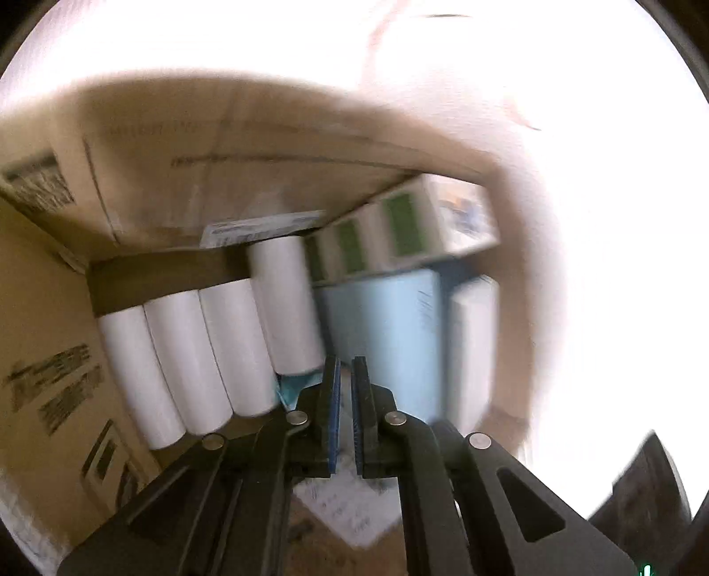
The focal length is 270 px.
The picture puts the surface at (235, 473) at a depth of 2 inches.
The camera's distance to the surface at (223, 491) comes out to 2 inches.
